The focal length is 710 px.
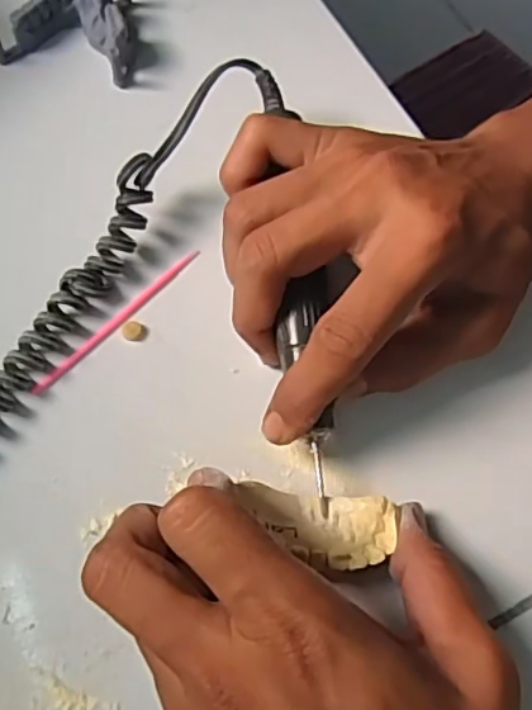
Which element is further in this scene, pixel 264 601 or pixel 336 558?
pixel 336 558

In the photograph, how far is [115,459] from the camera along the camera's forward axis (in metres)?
0.288

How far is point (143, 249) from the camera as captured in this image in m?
0.328

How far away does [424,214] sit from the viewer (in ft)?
0.813

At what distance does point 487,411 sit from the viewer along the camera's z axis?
0.305 metres

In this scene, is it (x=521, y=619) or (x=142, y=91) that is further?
(x=142, y=91)

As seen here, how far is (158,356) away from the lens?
1.007 feet

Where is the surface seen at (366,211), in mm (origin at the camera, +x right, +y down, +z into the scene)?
(37, -52, 259)

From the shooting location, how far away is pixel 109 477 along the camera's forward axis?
28.5cm

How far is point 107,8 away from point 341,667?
0.326m

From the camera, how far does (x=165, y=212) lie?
335 mm

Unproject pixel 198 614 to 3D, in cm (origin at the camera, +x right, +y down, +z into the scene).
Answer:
(-2.0, 7.7, 21.1)

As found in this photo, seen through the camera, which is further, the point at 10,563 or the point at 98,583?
the point at 10,563

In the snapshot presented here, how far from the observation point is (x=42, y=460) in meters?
0.287

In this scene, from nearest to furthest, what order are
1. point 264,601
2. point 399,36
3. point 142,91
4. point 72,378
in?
point 264,601 < point 72,378 < point 142,91 < point 399,36

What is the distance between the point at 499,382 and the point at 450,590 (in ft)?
0.345

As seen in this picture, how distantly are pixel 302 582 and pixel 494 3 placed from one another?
1738 millimetres

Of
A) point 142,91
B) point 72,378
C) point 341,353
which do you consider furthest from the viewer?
point 142,91

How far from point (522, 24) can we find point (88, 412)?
67.09 inches

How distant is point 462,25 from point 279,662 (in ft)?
5.668

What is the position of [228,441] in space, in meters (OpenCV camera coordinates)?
(-0.016, 0.036, 0.294)

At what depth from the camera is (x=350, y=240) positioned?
0.266m

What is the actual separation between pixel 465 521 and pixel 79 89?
28.3 centimetres
